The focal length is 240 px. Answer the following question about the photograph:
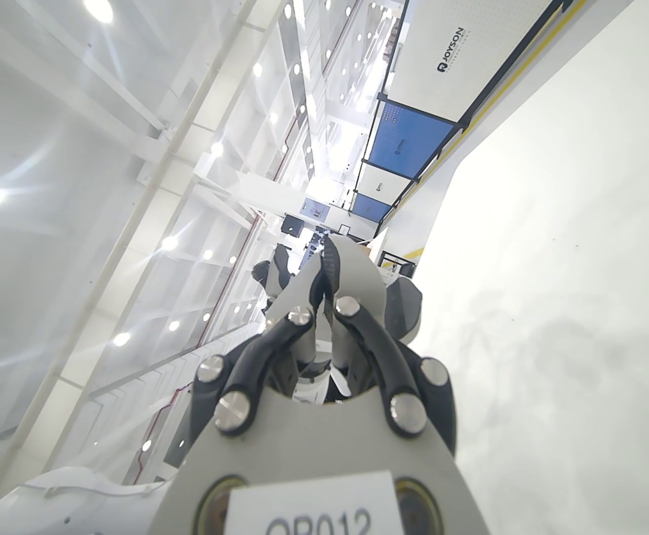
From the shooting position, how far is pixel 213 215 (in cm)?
468.1

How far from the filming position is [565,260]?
21.6cm

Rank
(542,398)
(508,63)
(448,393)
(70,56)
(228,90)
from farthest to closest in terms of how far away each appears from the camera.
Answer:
(228,90), (70,56), (508,63), (542,398), (448,393)

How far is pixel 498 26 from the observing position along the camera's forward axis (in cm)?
179.1

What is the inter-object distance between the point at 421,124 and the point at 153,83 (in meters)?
3.56

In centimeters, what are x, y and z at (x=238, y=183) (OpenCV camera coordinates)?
(-171.3, -139.4, 433.8)

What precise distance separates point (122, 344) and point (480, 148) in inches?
206.47

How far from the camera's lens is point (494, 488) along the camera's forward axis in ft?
0.64

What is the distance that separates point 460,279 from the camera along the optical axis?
1.231ft

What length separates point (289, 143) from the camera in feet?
19.76

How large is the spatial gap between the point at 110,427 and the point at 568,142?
20.011 feet

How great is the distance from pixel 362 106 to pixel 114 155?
5169 millimetres

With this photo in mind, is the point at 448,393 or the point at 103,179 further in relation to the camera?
the point at 103,179

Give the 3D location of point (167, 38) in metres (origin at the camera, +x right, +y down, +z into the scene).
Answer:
(-2.114, -2.856, 2.943)

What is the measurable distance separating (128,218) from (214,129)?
1839 millimetres

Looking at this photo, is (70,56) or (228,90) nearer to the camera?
(70,56)

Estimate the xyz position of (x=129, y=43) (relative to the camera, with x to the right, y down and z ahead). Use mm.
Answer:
(-2336, -2499, 2627)

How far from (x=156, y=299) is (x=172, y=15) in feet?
13.76

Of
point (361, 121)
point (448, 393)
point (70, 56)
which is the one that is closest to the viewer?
point (448, 393)

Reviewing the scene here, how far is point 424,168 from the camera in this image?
3650mm

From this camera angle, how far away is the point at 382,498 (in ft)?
0.16

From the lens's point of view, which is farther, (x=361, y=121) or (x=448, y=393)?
(x=361, y=121)

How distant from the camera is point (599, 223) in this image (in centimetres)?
19.9
